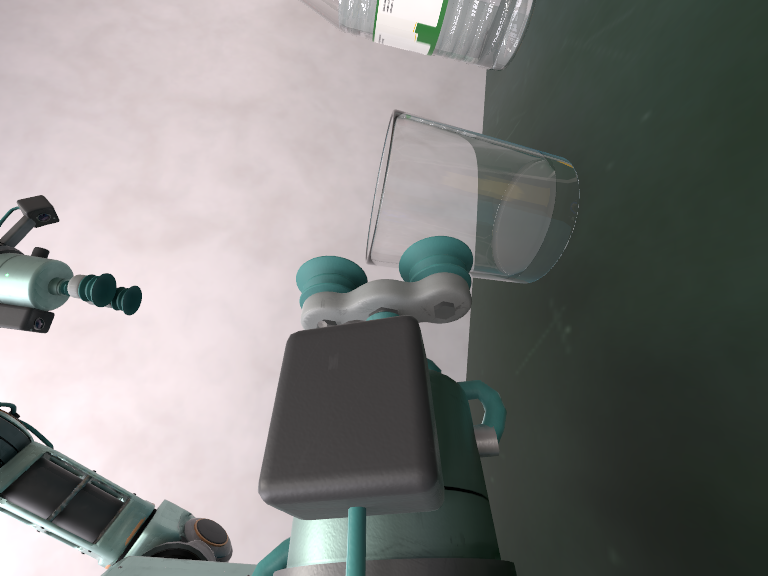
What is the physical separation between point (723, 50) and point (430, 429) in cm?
14.3

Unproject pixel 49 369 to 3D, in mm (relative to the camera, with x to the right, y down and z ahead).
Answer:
(-1229, 300, 1251)

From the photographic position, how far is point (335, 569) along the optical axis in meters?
0.064

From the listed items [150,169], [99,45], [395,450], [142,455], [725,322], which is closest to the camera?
[395,450]

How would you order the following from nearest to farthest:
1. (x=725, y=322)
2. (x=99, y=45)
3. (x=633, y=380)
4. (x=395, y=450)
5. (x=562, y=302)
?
(x=395, y=450) < (x=725, y=322) < (x=633, y=380) < (x=562, y=302) < (x=99, y=45)

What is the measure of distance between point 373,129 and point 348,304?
69.52 inches

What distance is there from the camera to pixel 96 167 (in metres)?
1.454

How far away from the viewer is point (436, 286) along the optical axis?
0.128m

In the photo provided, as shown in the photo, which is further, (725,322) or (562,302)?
(562,302)

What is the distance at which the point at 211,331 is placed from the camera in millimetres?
1366

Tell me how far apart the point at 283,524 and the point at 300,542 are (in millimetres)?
1463

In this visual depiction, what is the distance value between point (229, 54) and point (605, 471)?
2159 millimetres

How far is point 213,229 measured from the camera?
146.6 centimetres

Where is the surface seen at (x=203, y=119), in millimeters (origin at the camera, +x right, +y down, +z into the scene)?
(-839, -783, 1582)

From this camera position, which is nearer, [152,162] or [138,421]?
[138,421]

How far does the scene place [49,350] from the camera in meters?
1.265

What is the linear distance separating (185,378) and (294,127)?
3.996 feet

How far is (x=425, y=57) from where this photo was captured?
1.868 metres

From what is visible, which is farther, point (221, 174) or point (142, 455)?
point (221, 174)

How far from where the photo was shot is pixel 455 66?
6.184 feet

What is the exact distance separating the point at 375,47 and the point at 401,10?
1.932 meters

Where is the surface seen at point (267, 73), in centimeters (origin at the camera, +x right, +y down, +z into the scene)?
(-58.0, -106.7, 169.3)

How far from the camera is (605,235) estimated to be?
0.458ft
